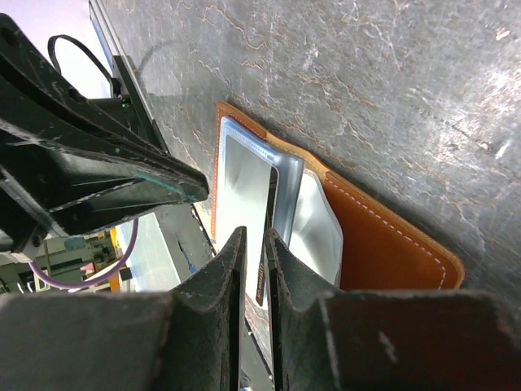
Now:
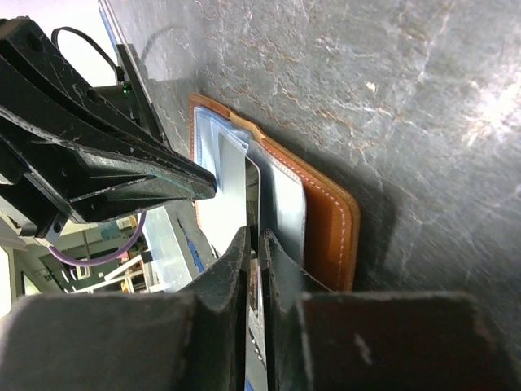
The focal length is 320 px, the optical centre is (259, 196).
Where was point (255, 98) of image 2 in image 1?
[310, 134]
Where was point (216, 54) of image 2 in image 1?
[258, 83]
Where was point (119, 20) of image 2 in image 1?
[118, 31]
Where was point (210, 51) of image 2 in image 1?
[250, 79]
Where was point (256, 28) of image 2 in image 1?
[321, 65]
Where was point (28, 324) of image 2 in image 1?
on the gripper
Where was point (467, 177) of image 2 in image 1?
out of view
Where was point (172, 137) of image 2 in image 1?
[179, 157]
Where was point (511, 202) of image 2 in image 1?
out of view
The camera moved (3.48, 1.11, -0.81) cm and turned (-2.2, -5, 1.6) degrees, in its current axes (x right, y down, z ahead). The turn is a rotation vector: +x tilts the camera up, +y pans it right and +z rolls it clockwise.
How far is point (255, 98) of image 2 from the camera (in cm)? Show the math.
In image 1: (310, 134)
Lens distortion: small
With the camera's turn undone = (310, 134) rotated by (2.2, 5, -1.6) degrees = (338, 118)
Parallax in x = 338 - 255 = 83 px
Pixels from centre = 338 - 259 = 79 px
Depth = (focal length · move right - pixels from centre · move ahead) / parallax = (320 · 3.48 - 79 · (-0.81)) / 83 = (1113.6 - (-63.99)) / 83 = 1177.59 / 83 = 14.2 cm
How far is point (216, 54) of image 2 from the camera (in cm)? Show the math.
In image 1: (258, 83)
Lens distortion: small
With the camera's turn undone = (258, 83) rotated by (2.2, 5, -1.6) degrees = (283, 68)
Parallax in x = 283 - 216 = 67 px
Pixels from centre = 283 - 259 = 24 px
Depth = (focal length · move right - pixels from centre · move ahead) / parallax = (320 · 3.48 - 24 · (-0.81)) / 67 = (1113.6 - (-19.44)) / 67 = 1133.04 / 67 = 16.9 cm
